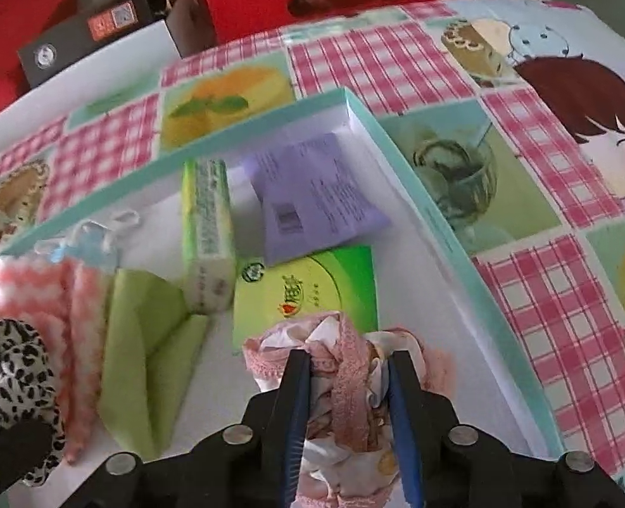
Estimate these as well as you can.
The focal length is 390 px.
> Depth to the surface at (413, 424), please. Give it in mm. Format: JSON
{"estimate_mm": 80}
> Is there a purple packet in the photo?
Yes, a purple packet is visible in the tray.
> Would you say the surface at (505, 277) sits under 240 millimetres away from the camera? Format: JSON
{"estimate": true}
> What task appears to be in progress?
The gripper appears to be picking up or putting down a pink and white cloth item in a tray of assorted items.
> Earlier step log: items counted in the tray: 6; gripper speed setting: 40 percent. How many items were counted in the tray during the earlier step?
6 items
> Which is closer to the camera if you compare the surface at (281, 83) and the spot at (341, 383)? Format: JSON
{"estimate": "spot at (341, 383)"}
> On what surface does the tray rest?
The tray rests on a surface covered with a pink and white checked cloth that has food pictures on it.
> What's the range from the camera to the surface at (408, 438)? Give it in mm. Format: JSON
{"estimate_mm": 78}
